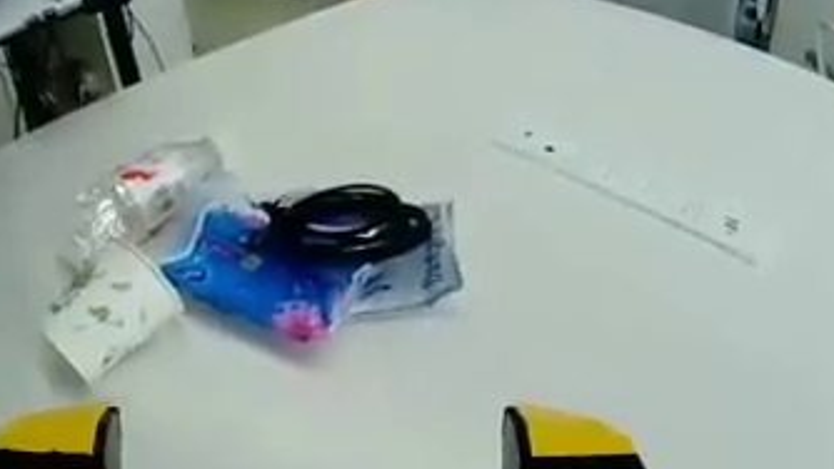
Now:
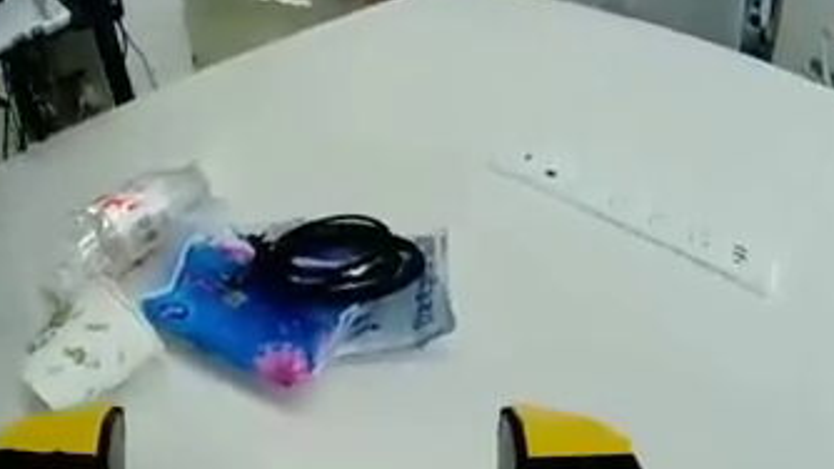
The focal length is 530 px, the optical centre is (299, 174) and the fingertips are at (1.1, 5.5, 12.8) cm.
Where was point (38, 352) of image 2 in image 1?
[62, 312]
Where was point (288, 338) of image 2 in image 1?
[303, 297]
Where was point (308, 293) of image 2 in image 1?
[322, 254]
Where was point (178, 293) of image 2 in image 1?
[196, 257]
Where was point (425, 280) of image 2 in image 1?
[432, 243]
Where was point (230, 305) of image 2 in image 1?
[247, 268]
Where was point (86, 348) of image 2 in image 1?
[110, 306]
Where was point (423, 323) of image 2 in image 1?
[432, 282]
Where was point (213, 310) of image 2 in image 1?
[230, 273]
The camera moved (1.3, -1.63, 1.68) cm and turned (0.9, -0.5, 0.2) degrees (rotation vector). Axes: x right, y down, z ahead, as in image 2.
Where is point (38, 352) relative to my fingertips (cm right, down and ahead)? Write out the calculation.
Same point in image 1: (62, 312)
Lens distortion: too large to triangulate
Depth by eye ≈ 27.7 cm
Right of the camera ≈ -15.7 cm
Down from the camera ≈ 10.8 cm
From the fingertips = (right, down, depth) − fingertips = (-15.7, 10.8, 27.7) − (1.1, 5.5, 12.8) = (-16.8, 5.3, 14.9) cm
Would closing now pinch that exact spot? no
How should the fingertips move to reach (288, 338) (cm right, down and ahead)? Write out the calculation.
Same point in image 1: (303, 297)
Lens distortion: too large to triangulate
Depth by eye ≈ 31.4 cm
Right of the camera ≈ -0.7 cm
Down from the camera ≈ 10.1 cm
From the fingertips = (right, down, depth) − fingertips = (-0.7, 10.1, 31.4) − (1.1, 5.5, 12.8) = (-1.8, 4.6, 18.6) cm
Would closing now pinch that exact spot? no
